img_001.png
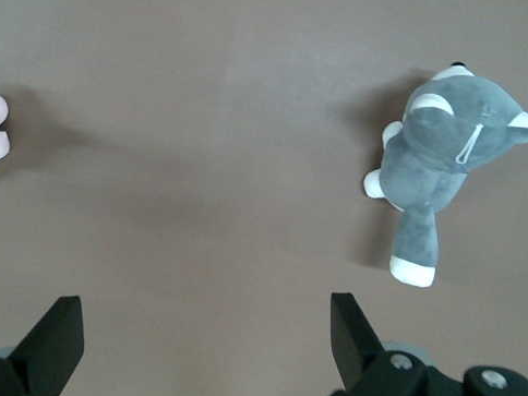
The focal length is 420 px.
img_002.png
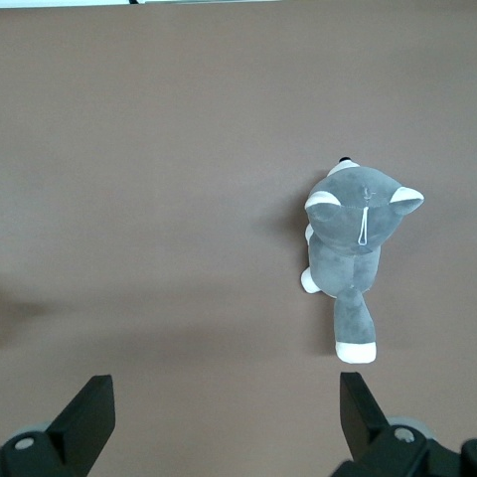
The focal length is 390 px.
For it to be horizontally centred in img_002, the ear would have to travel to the left.
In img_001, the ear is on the right.
